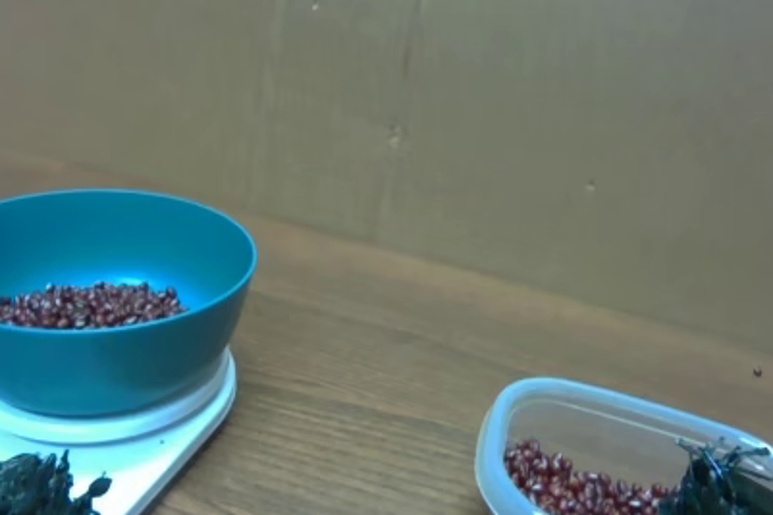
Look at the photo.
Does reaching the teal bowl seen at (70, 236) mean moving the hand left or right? left
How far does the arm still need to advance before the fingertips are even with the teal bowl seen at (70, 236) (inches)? 12
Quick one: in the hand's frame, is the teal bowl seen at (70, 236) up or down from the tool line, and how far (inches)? 3 down
